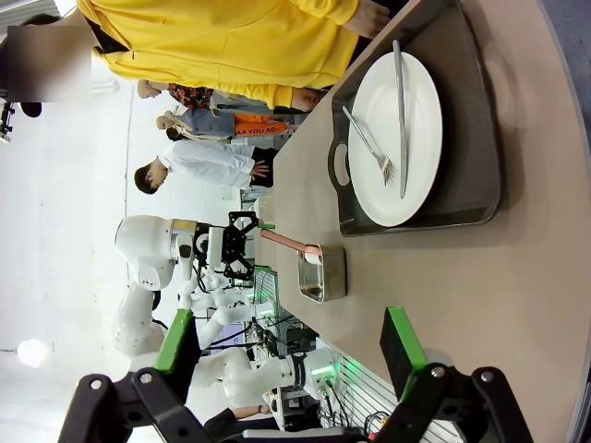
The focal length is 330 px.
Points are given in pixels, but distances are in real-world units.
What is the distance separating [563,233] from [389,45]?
385 millimetres

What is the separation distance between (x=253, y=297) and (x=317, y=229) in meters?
2.38

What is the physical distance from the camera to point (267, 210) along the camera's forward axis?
7.831 feet

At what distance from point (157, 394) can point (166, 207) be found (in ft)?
14.41

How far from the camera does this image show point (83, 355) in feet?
12.09

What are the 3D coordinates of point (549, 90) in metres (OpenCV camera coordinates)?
(0.236, -0.128, 0.230)

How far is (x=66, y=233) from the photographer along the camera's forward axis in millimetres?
3707

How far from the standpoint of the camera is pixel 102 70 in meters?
3.84

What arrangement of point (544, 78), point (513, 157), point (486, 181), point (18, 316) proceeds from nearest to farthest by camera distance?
point (544, 78) < point (513, 157) < point (486, 181) < point (18, 316)

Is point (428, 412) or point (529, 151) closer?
point (428, 412)

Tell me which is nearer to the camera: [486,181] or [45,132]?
[486,181]

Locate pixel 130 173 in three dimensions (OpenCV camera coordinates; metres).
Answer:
(-2.178, -0.704, 4.005)

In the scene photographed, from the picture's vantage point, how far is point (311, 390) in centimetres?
109.8

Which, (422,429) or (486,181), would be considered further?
(486,181)

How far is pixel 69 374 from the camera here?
141.34 inches

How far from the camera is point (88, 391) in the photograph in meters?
0.08

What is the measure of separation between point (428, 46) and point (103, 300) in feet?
14.91

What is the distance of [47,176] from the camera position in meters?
3.63

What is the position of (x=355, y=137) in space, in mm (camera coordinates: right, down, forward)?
(105, -161, 581)

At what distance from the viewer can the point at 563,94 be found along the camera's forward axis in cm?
21.5

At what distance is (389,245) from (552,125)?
0.34 metres

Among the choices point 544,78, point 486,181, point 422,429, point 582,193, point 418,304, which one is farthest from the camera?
point 418,304

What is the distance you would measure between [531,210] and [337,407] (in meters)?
1.03
